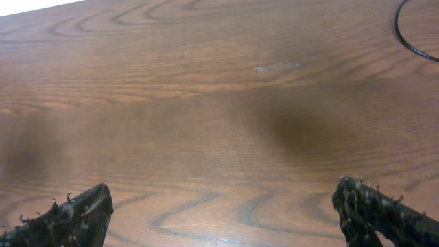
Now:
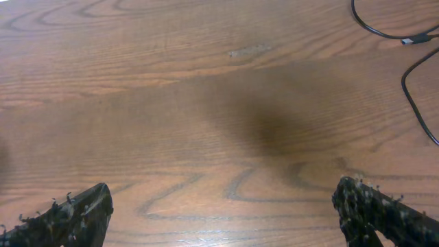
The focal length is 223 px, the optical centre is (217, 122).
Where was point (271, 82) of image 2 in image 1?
[297, 103]
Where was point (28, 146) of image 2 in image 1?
[58, 147]
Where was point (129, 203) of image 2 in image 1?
[144, 214]
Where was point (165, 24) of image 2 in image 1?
[193, 34]
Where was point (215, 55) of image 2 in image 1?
[240, 69]
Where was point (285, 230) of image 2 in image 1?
out of view
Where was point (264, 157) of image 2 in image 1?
[283, 183]
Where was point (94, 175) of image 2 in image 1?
[113, 182]
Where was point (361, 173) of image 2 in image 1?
hidden
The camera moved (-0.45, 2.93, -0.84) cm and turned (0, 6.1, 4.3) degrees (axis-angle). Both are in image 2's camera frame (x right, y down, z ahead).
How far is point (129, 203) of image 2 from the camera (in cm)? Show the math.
In image 1: (144, 214)
Lens distortion: small
Corrected for the turn = (144, 214) rotated by (0, -6.1, -4.3) degrees = (124, 224)
Parallax in y = 224 − 203 = 21 px
Pixels from centre = 224 − 122 = 102 px
Depth = (focal length × move down − pixels from centre × move ahead) / parallax = (223 × 2.93 − 102 × (-0.84)) / 21 = (653.39 − (-85.68)) / 21 = 739.07 / 21 = 35.2 cm
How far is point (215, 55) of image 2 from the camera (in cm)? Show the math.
In image 1: (240, 69)
Lens distortion: small
Corrected for the turn = (240, 69) rotated by (0, -6.1, -4.3) degrees = (212, 69)
Parallax in y = 69 − 55 = 14 px
Pixels from centre = 69 − 122 = -53 px
Depth = (focal length × move down − pixels from centre × move ahead) / parallax = (223 × 2.93 − (-53) × (-0.84)) / 14 = (653.39 − 44.52) / 14 = 608.87 / 14 = 43.5 cm
